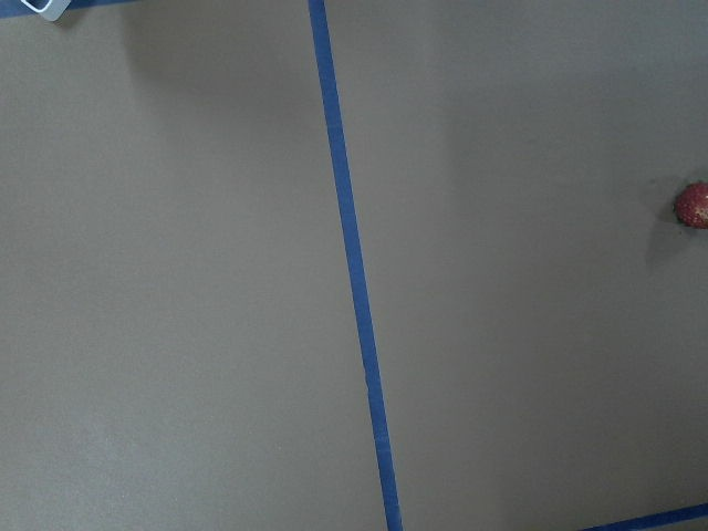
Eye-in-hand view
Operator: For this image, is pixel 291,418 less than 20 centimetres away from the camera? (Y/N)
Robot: N
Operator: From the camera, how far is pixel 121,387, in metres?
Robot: around 0.32 metres
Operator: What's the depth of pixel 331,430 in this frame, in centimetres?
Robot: around 34 centimetres
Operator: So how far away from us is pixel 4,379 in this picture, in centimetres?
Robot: around 32 centimetres
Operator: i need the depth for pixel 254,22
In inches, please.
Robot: around 12 inches
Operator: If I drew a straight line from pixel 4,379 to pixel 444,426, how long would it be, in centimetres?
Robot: around 28 centimetres
